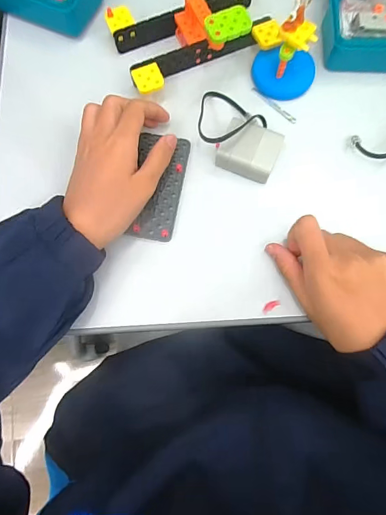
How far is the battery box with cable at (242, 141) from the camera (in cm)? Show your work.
Edge pixels: (198, 115), (279, 156)
True span ≈ 8.3 cm
Span in the image = √((279 − 198)² + (156 − 115)²) = 91 px
Focal length ≈ 350 px
Depth = focal length × true span ÷ span in the image = 350 × 8.3 ÷ 91 = 31.9 cm
